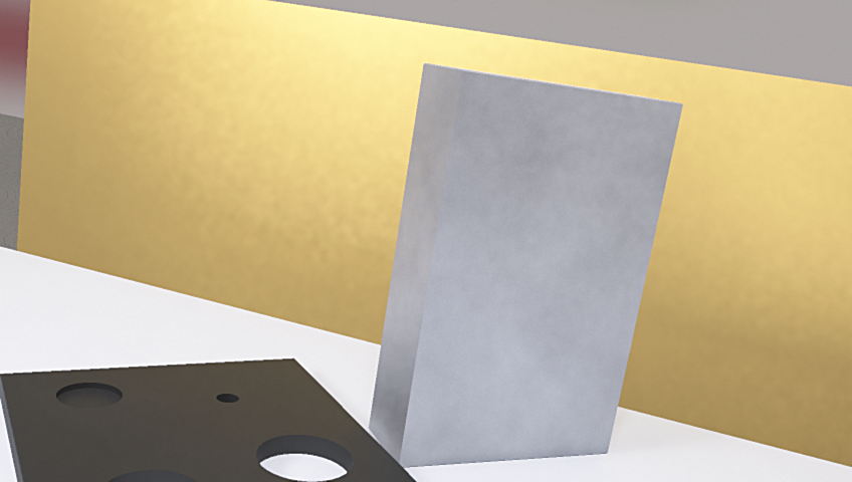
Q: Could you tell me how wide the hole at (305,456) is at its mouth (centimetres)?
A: approximately 5.3 cm
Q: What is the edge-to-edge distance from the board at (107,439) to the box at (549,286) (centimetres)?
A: approximately 0.9 cm
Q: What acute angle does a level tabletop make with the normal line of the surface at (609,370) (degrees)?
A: approximately 0°
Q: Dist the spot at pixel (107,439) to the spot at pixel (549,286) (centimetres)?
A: approximately 25.9 cm
